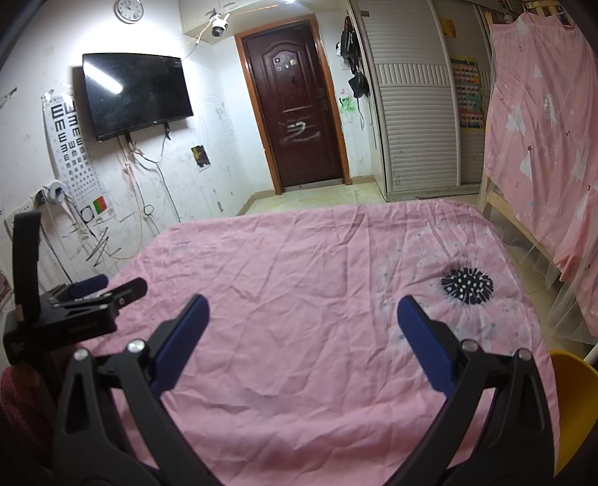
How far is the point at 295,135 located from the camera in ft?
8.01

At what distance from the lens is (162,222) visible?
1.27m

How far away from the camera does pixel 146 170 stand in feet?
3.73

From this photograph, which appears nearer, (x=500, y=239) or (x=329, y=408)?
(x=329, y=408)

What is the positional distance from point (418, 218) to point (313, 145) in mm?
2435

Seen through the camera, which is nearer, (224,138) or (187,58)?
(187,58)

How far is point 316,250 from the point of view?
265 mm

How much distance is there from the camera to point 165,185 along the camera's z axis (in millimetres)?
1315

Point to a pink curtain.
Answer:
(542, 149)

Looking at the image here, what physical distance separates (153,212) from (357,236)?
1356mm

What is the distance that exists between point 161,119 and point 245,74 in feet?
4.41

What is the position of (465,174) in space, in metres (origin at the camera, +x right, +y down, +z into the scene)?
(1.559, -0.586, 1.750)

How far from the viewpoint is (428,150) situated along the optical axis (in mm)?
1688

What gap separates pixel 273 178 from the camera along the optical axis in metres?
2.64

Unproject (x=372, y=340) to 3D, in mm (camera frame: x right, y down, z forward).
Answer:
(51, 76, 151)

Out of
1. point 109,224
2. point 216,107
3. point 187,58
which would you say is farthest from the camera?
point 216,107

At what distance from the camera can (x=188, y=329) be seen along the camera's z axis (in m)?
0.08

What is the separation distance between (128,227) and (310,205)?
165.4 cm
